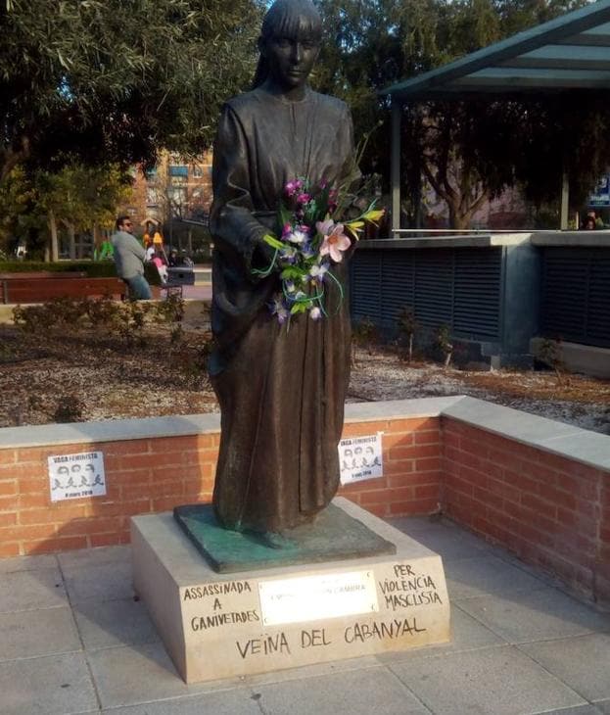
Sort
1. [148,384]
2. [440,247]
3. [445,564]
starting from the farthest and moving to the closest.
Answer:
1. [440,247]
2. [148,384]
3. [445,564]

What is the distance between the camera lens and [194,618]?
3281 mm

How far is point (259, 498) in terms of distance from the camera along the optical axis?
3.62 m

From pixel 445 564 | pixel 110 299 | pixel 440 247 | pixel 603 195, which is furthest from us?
pixel 603 195

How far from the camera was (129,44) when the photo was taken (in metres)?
8.62

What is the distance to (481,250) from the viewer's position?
10.8 metres

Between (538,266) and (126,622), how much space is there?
795cm

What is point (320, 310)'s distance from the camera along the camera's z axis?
11.5ft

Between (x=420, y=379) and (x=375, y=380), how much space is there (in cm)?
51

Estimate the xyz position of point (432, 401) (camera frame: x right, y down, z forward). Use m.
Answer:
(0.81, 0.28, 5.52)

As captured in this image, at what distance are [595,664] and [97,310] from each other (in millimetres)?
10617

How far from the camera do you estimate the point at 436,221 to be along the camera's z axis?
31.5 metres

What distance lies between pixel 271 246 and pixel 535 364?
308 inches

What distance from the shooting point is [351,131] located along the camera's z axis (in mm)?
3615

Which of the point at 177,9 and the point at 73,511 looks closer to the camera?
the point at 73,511

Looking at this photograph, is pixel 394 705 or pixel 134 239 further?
pixel 134 239

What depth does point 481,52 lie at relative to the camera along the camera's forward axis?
1339 centimetres

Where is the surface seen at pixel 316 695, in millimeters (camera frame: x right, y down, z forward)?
(43, 1243, 3203)

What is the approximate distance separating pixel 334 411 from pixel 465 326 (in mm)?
7700

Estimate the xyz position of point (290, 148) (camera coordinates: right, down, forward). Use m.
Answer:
(-0.06, -0.82, 3.44)

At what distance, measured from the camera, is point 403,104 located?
17.8m

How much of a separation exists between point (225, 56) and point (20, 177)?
16.7 meters

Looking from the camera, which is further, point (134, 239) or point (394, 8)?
point (394, 8)
